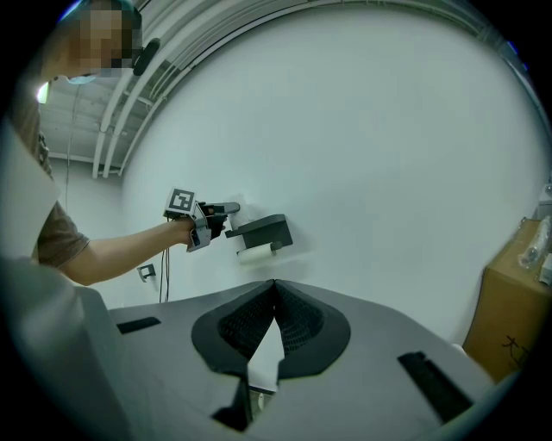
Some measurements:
### Who is nearer to the camera, pixel (166, 183) or pixel (213, 224)?
pixel (213, 224)

### Find the depth of pixel (263, 137). (in mm) No need to be exact.
419 millimetres

### How far does pixel (348, 180) lie from the point of view of this shot, in mm? No need to be exact.
330 millimetres

### Estimate the camera's range to pixel (386, 142). (in mm) No need to be exact.
281 millimetres

### What is the depth value of pixel (365, 138), in mm? No need to be exact.
305 millimetres

### distance from camera to pixel (269, 209), in mm? No need to be exact.
415 millimetres

